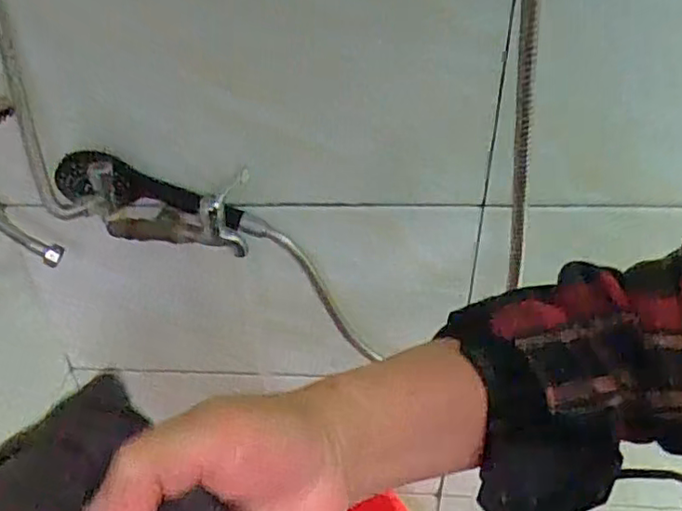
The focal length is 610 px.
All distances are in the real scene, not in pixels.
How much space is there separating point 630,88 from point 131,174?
1.748 ft

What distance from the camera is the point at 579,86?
0.606m

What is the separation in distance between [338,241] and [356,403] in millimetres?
491

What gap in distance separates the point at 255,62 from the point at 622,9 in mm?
340

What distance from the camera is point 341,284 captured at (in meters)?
0.802

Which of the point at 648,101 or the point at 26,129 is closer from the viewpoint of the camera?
the point at 26,129

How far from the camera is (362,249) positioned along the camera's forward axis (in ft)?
2.501

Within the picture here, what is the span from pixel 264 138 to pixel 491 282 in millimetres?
340

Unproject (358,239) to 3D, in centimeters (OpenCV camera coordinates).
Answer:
(2.1, -2.0, 75.0)

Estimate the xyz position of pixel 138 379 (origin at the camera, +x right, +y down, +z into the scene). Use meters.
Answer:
(-0.314, 0.193, 0.927)

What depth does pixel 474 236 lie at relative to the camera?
76.0 centimetres

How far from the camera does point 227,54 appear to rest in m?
0.607

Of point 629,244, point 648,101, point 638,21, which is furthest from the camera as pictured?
point 629,244

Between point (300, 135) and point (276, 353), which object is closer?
point (300, 135)

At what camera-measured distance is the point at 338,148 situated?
27.43 inches

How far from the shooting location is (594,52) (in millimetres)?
572

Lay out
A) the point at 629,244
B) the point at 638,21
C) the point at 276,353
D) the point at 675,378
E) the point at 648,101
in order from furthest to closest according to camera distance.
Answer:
the point at 276,353, the point at 629,244, the point at 648,101, the point at 638,21, the point at 675,378

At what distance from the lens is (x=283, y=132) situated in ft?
2.278

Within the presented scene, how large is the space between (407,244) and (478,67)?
22.6 cm

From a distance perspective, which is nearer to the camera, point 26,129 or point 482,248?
point 26,129

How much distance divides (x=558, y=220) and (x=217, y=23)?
0.436 metres

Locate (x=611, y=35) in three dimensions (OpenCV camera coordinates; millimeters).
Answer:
(241, -196, 562)

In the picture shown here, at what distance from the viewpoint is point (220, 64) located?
62.1 cm
